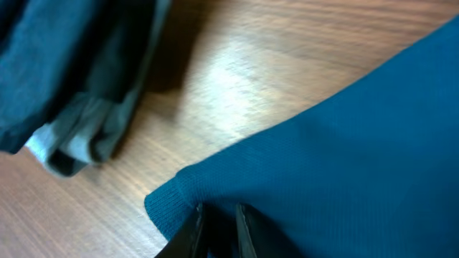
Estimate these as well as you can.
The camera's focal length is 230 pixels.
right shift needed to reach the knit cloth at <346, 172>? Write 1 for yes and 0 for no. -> 1
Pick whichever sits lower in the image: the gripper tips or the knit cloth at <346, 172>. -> the gripper tips
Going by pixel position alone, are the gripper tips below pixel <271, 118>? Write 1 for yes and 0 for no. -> 1
